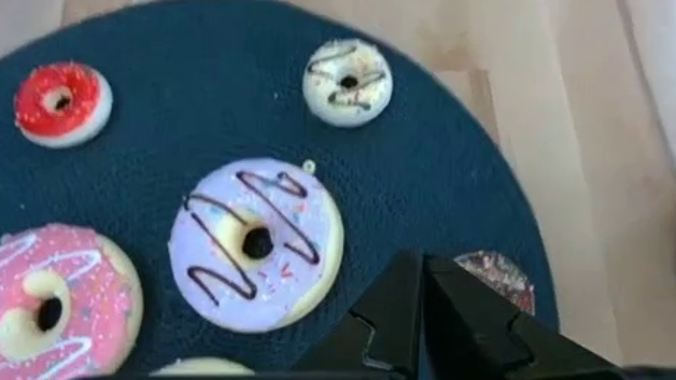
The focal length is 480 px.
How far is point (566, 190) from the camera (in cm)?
26.1
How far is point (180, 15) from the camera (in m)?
0.29
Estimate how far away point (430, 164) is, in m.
0.26
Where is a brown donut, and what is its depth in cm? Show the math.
Position in the image: (501, 274)
Edge pixels: (469, 252), (534, 298)
Size in pixels = sqrt((534 - 469)**2 + (298 - 252)**2) = 80 px
Physical size ~ 3.7 cm
Depth = focal length * physical size / size in pixels = 480 * 3.7 / 80 = 22.2 cm
